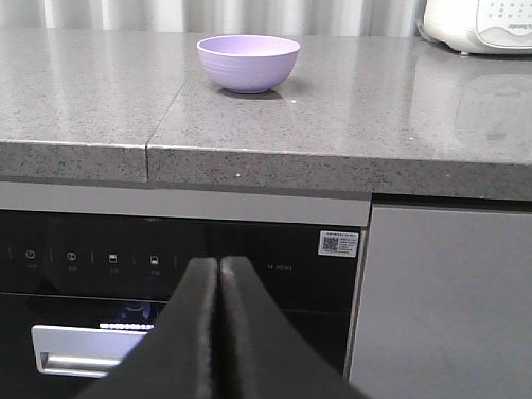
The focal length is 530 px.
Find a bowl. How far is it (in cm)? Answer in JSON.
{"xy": [247, 64], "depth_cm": 63.2}
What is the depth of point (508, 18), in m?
0.835
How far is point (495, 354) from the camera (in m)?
0.594
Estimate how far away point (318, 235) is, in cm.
55.9
